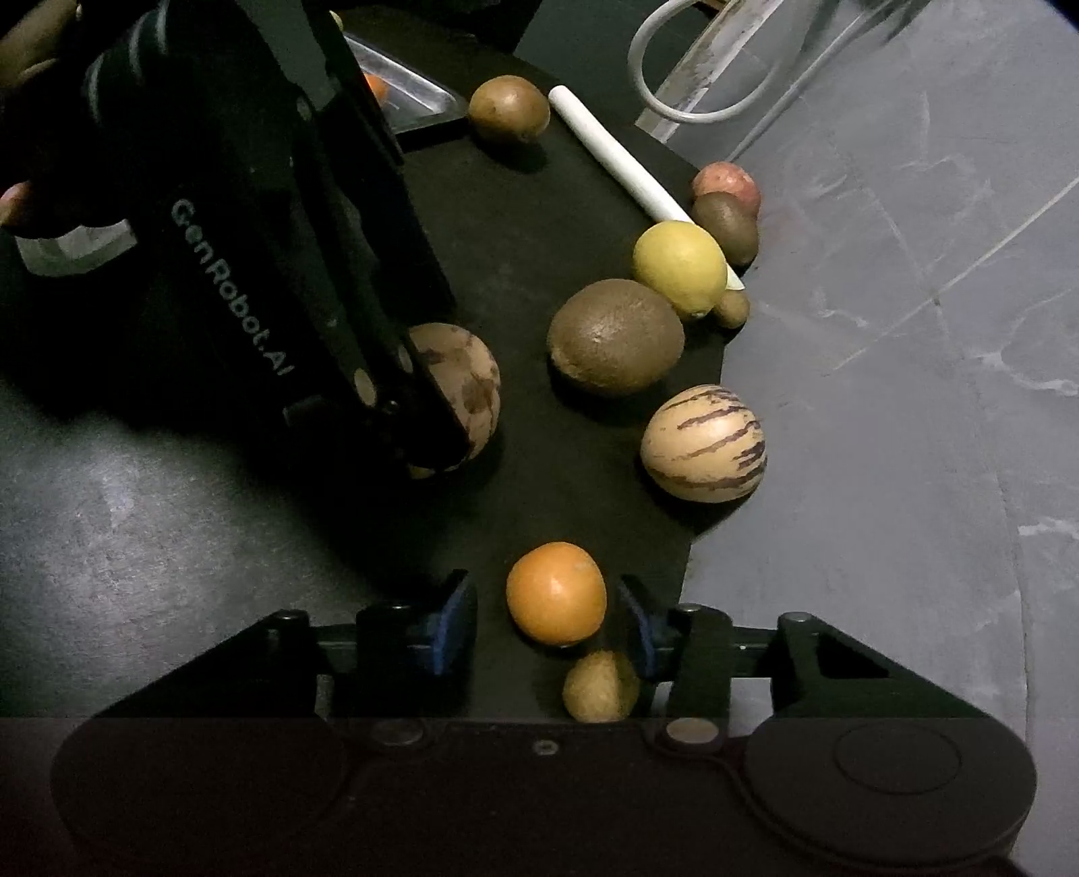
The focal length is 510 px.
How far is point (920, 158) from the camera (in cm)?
18.1
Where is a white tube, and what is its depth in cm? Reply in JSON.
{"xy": [646, 190], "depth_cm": 32.9}
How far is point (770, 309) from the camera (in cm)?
28.1
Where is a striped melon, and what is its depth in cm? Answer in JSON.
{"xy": [702, 446], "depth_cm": 19.3}
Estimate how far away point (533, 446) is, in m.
0.210
